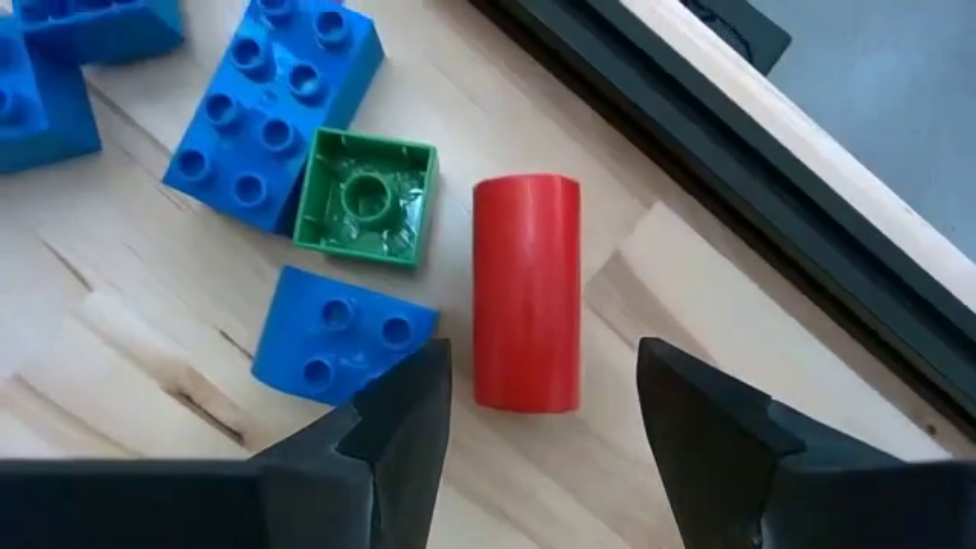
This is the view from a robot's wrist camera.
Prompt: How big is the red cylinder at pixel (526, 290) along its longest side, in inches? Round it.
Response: Roughly 2 in

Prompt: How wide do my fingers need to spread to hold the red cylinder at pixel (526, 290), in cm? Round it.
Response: Roughly 3 cm

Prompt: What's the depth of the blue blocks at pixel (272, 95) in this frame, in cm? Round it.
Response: Roughly 13 cm

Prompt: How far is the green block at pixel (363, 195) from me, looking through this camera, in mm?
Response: Roughly 132 mm

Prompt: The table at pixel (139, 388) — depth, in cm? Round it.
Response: Roughly 14 cm

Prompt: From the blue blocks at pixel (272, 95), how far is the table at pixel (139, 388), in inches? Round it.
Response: Roughly 4 in

